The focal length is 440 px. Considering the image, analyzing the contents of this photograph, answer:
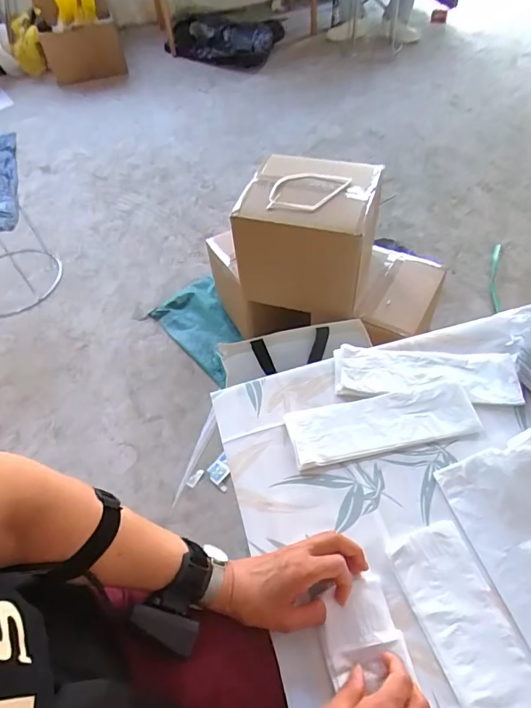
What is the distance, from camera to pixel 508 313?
73.2 cm

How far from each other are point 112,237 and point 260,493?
4.972ft

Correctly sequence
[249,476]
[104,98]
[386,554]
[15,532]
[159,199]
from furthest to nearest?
1. [104,98]
2. [159,199]
3. [249,476]
4. [386,554]
5. [15,532]

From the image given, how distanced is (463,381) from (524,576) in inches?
10.12

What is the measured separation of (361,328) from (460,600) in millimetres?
642

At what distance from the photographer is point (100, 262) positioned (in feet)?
5.449

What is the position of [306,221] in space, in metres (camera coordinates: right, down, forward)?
(0.086, -0.277, 0.923)

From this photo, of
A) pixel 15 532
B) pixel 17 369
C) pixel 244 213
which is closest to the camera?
pixel 15 532

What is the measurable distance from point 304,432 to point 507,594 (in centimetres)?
29.3

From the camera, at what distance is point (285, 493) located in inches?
22.38

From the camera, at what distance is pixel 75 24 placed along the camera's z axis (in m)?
2.233

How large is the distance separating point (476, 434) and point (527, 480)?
9.4 centimetres

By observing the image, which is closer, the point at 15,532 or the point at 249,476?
the point at 15,532

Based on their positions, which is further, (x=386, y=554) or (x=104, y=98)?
(x=104, y=98)

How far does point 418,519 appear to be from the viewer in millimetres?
537

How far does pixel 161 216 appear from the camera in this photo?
181.7cm

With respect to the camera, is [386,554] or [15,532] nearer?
[15,532]

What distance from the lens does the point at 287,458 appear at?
1.951 ft

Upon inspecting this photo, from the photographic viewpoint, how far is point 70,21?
2228mm

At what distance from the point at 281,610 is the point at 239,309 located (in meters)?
0.878

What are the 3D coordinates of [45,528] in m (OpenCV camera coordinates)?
(-0.176, 0.140, 0.354)

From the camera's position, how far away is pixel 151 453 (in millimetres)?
1190

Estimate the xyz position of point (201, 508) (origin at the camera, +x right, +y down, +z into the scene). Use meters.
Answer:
(-0.161, 0.388, 1.106)
